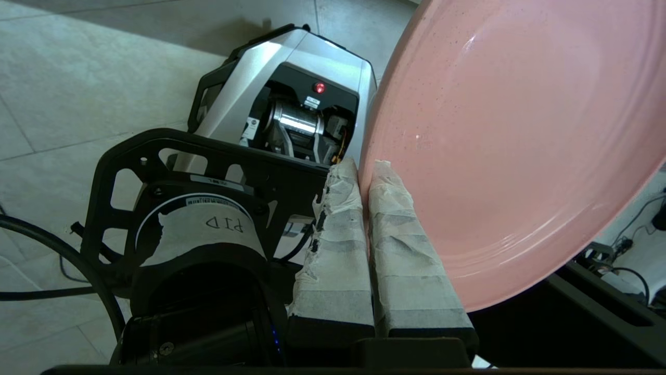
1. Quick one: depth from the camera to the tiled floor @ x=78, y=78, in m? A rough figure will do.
about 0.89 m
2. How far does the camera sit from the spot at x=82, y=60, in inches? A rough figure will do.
about 34 in
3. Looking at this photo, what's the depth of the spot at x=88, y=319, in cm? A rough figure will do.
about 127 cm
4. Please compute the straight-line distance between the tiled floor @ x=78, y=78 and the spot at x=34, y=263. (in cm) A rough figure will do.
about 65 cm
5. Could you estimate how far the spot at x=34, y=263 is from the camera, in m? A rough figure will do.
about 1.11 m
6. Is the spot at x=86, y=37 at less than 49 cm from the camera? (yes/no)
no
